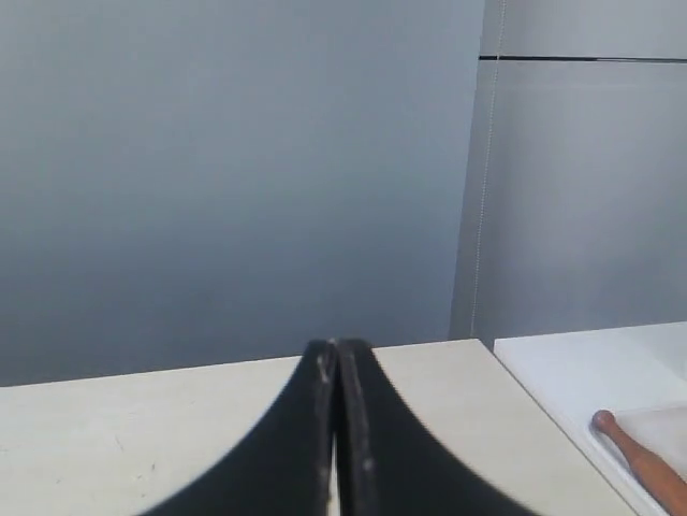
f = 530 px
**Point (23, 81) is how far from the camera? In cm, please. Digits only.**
76.1

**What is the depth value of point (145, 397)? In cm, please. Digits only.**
65.0

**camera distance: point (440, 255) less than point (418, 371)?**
no

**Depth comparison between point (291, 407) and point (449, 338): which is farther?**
point (449, 338)

